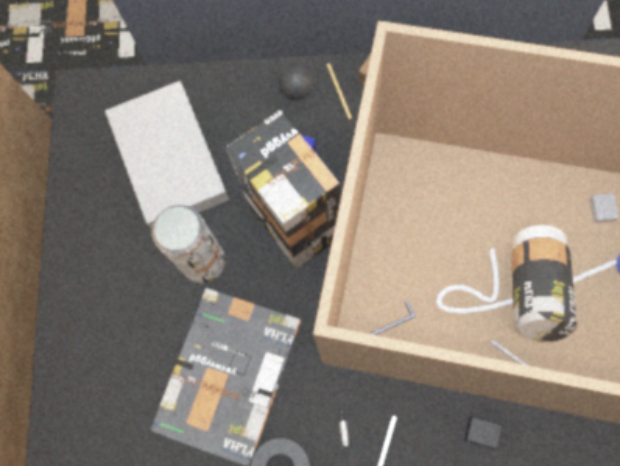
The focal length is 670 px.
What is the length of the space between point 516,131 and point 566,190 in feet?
0.347

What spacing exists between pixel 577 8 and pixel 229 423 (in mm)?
992

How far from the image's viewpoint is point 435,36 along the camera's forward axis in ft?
2.063

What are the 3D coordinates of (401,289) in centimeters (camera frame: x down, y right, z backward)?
(6.5, 10.6, -78.0)

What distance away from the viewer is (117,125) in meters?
0.831

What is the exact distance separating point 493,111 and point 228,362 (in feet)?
1.322

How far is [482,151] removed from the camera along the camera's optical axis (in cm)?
82.5

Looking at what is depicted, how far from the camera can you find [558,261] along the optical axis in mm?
709

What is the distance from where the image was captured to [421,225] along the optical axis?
802 millimetres

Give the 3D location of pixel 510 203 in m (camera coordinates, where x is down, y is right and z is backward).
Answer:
(-0.035, 0.239, -0.804)

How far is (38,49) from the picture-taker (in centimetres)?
181.4

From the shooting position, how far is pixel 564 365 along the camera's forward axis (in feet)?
2.445

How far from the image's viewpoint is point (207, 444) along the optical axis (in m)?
0.733

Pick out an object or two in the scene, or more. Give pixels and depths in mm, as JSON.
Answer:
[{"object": "box", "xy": [165, 153], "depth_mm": 817}, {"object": "block", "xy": [483, 432], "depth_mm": 716}, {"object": "can", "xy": [189, 243], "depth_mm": 672}]
